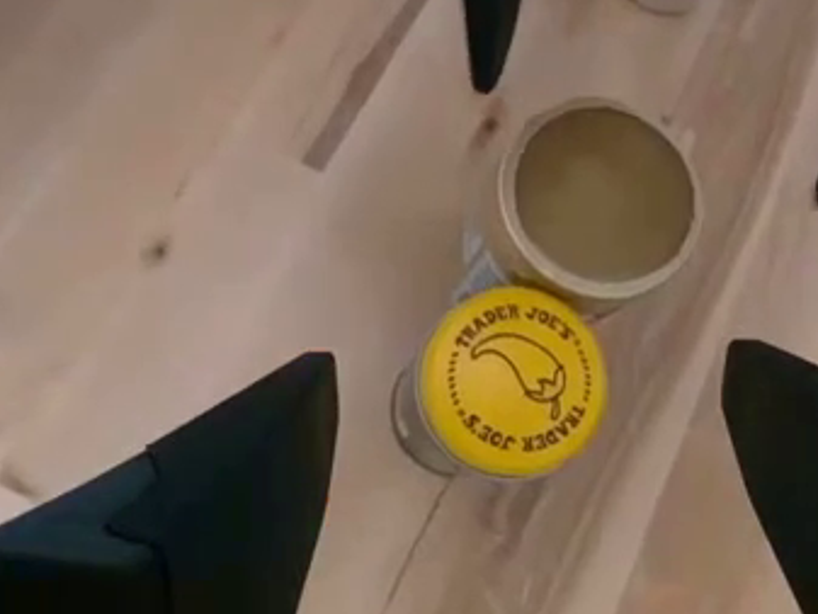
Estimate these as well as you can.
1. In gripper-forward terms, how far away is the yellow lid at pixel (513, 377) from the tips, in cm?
About 8.0 cm.
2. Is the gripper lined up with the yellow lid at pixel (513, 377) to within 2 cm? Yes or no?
No.
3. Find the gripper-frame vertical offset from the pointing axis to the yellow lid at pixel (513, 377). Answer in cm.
Down: 4.4 cm.
